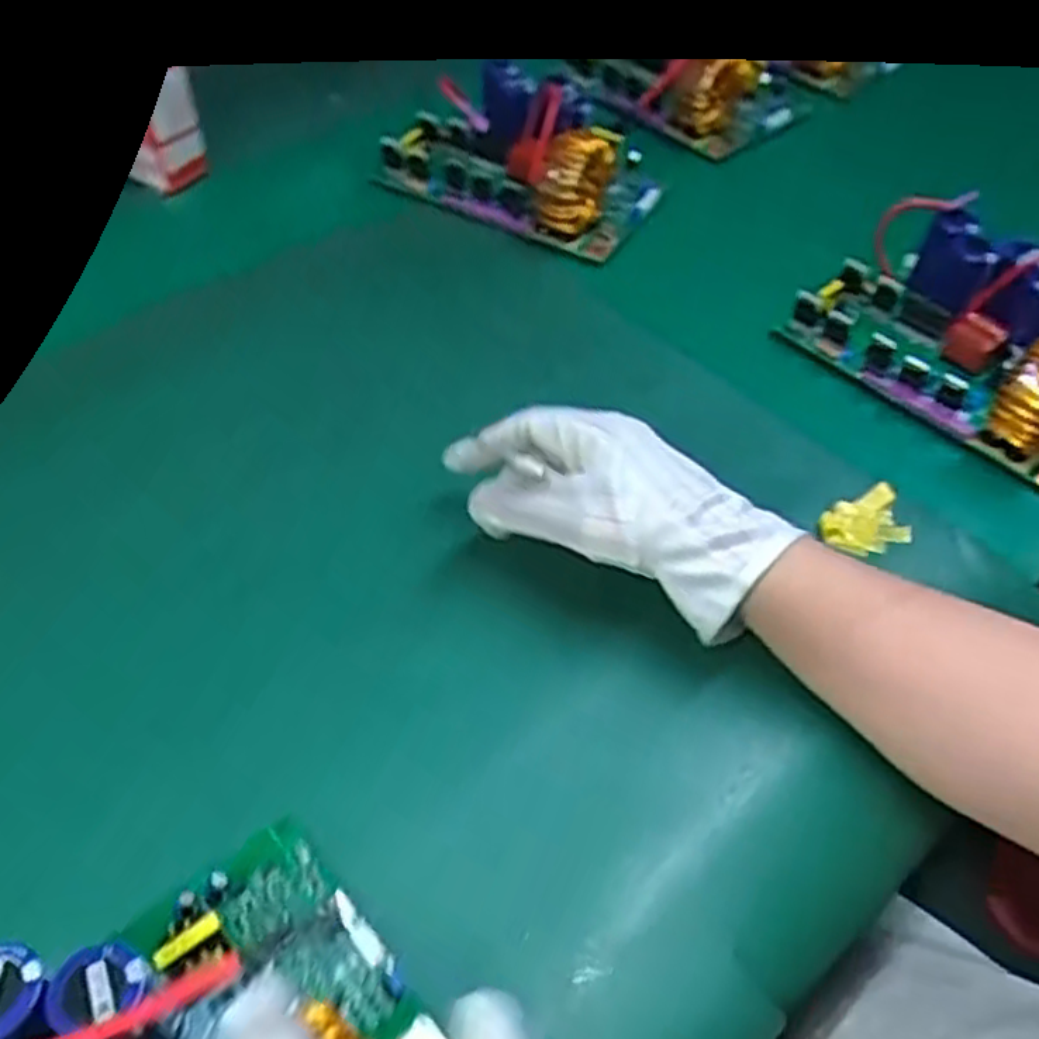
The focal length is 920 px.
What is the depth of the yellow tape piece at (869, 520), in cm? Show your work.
Edges: (817, 534), (895, 500)
Real size ≈ 4.6 cm
Size in the image = √((895 − 817)² + (534 − 500)²) = 85 px
Distance from the camera = focal length × real size / size in the image = 920 × 4.6 / 85 = 49.8 cm
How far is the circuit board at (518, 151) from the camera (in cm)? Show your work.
Edges: (414, 114), (658, 205)
Real size ≈ 18.9 cm
Size in the image = √((658 − 414)² + (205 − 114)²) = 260 px
Distance from the camera = focal length × real size / size in the image = 920 × 18.9 / 260 = 66.9 cm
